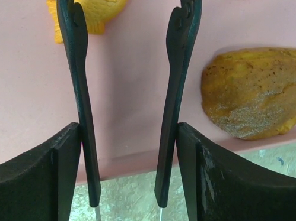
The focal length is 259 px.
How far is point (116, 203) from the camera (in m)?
0.186
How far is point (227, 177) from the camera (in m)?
0.073
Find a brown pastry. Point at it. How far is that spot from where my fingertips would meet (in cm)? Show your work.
Where the fingertips would meet: pixel (128, 127), depth ≈ 15.0 cm
Brown pastry: pixel (269, 91), depth ≈ 15.4 cm
Forward = object depth - fingertip depth = 15.4 - 15.0 = 0.4 cm
Right of the fingertips ≈ 8.5 cm
Down from the fingertips ≈ -2.1 cm
Distance = sqrt(forward^2 + right^2 + down^2) = sqrt(0.4^2 + 8.5^2 + (-2.1)^2) = 8.8 cm
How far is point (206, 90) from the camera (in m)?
0.171
